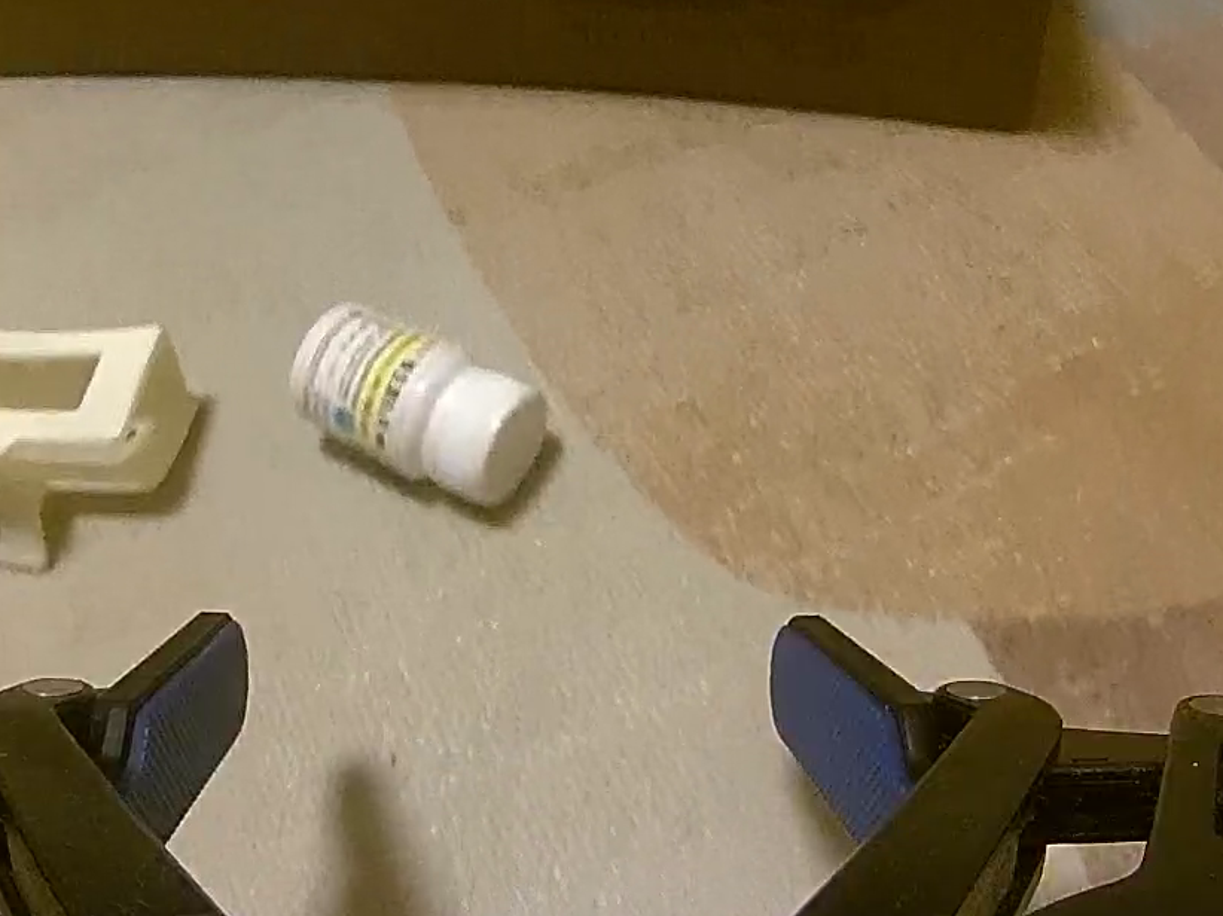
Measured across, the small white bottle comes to 26 mm.
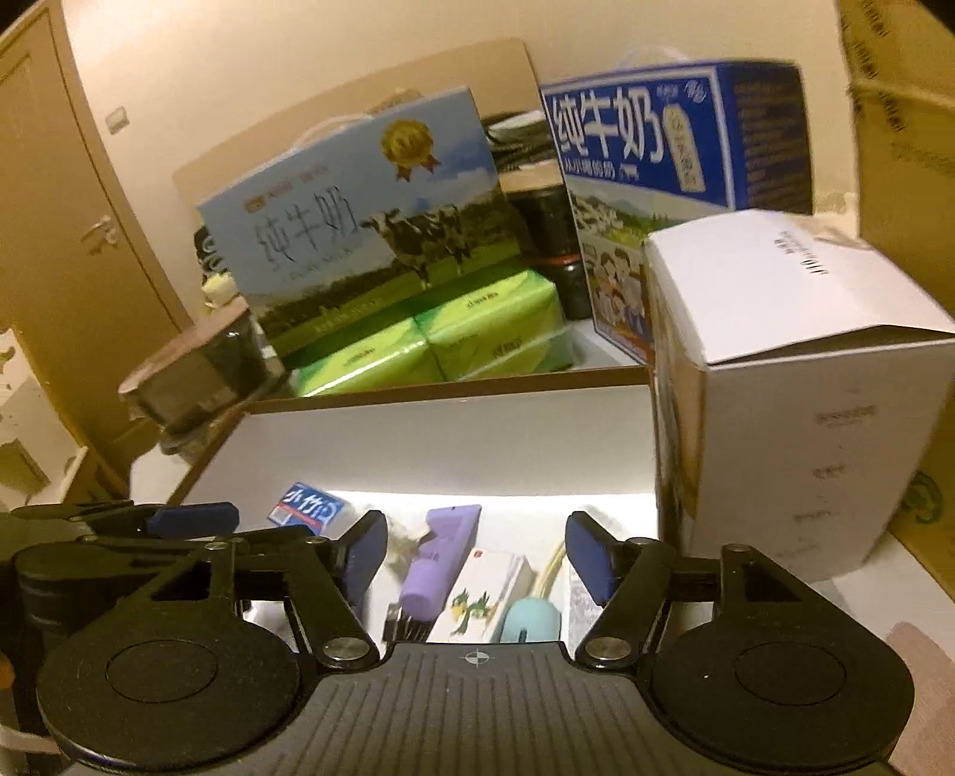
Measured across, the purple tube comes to 32 mm.
